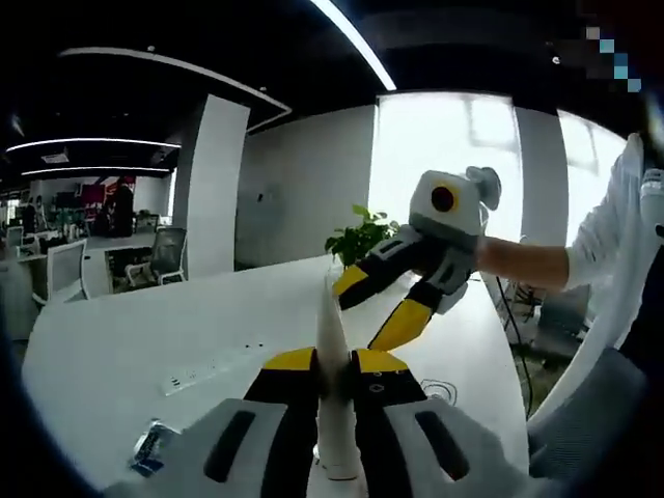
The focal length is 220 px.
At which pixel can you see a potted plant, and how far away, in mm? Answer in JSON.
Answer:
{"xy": [358, 237], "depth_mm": 942}

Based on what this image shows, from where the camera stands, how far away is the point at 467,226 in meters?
0.16

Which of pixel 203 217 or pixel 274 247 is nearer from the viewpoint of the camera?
pixel 203 217

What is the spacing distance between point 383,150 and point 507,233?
1719 millimetres

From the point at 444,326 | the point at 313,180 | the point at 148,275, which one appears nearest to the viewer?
the point at 444,326

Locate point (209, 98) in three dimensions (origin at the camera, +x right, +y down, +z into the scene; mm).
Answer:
(-1631, -1934, 1955)

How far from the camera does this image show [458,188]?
0.16 m

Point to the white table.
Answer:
(135,332)

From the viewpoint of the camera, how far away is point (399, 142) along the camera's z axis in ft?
7.55

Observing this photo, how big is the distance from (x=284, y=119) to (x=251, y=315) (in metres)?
3.43

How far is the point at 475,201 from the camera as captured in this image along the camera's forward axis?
155 millimetres

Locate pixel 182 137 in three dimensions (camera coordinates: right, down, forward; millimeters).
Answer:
(-2275, -1645, 2326)

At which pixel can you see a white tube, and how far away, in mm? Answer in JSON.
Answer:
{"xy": [333, 384], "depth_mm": 90}

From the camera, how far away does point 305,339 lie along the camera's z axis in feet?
1.68

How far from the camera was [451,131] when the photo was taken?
1.97 meters

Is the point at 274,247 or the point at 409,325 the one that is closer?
the point at 409,325

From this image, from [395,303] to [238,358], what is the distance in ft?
1.95

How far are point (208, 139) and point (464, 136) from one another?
304.4 centimetres

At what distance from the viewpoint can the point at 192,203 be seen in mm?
2211

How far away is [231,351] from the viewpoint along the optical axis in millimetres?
413
